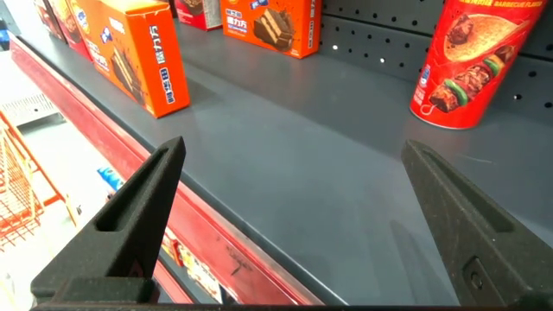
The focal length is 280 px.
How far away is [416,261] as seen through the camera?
181 millimetres

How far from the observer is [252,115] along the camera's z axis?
0.30 metres

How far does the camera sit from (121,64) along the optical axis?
287mm

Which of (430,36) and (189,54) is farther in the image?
(189,54)

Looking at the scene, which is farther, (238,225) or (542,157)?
(542,157)

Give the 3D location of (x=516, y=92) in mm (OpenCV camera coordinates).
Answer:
(264, -68, 303)

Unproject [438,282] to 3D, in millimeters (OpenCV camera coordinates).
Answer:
(101, 79, 171)

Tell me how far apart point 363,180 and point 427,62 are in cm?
14.5

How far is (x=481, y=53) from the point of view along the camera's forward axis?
0.775 ft

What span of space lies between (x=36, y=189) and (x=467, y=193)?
2.791ft

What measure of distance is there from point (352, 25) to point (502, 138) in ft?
0.73

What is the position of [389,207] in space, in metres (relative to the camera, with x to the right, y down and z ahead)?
(0.087, 0.041, 0.212)

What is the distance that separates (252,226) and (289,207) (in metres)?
0.03

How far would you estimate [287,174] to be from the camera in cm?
23.6

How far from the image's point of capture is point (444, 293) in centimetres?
16.6

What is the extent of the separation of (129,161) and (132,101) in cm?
8.6

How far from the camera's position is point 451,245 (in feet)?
0.29

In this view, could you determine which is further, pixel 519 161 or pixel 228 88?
pixel 228 88

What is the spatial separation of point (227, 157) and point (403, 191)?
0.15 m

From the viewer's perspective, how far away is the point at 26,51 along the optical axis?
0.42 meters

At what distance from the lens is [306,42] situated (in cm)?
39.9

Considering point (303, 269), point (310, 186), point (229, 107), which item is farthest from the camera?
point (229, 107)

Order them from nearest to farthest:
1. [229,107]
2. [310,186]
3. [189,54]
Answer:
[310,186] < [229,107] < [189,54]
